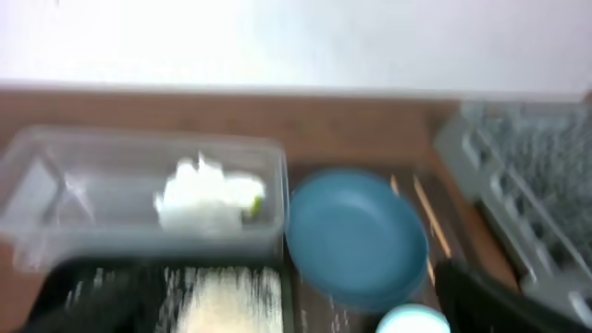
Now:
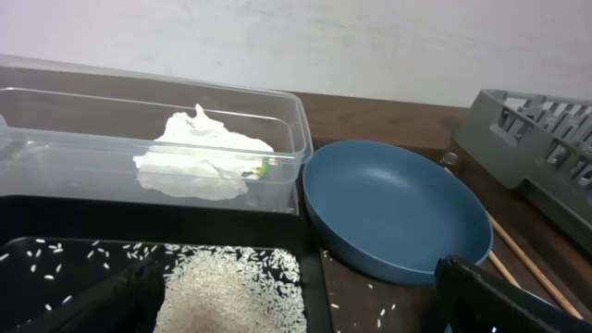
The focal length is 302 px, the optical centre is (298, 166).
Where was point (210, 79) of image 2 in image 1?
[208, 88]
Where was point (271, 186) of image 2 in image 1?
[258, 243]
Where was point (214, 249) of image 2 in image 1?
[219, 280]
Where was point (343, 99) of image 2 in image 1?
[334, 100]
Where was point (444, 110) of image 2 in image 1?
[431, 105]
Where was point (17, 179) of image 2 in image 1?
[75, 247]
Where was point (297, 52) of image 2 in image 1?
[289, 61]
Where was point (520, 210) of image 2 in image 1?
[470, 225]
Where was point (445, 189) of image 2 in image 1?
[404, 218]
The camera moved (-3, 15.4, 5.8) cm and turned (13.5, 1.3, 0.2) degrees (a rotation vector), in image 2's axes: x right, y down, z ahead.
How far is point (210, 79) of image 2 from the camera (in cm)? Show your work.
In image 1: (208, 88)
Lens distortion: small
Without the rotation = (208, 88) rotated by (-13.5, -1.3, -0.2) degrees = (203, 161)
Parallax in y = 161 - 79 = 82 px
Pixels from centre = 161 - 166 = -5 px
Depth = (focal length × move down - pixels from centre × move ahead) / parallax = (302 × 15.4 - (-5) × 5.8) / 82 = (4650.8 - (-29)) / 82 = 4679.8 / 82 = 57.1 cm
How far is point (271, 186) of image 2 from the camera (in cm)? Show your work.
In image 1: (258, 243)
Lens distortion: small
Without the rotation = (258, 243) rotated by (-13.5, -1.3, -0.2) degrees = (247, 326)
Parallax in y = 326 - 186 = 140 px
Pixels from centre = 326 - 166 = 160 px
Depth = (focal length × move down - pixels from centre × move ahead) / parallax = (302 × 15.4 - 160 × 5.8) / 140 = (4650.8 - 928) / 140 = 3722.8 / 140 = 26.6 cm
